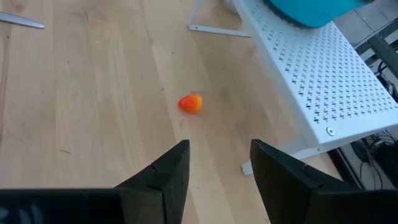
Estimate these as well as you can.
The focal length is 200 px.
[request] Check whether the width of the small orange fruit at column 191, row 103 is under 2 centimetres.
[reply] no
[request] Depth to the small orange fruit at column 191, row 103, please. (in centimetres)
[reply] Around 29.8 centimetres.
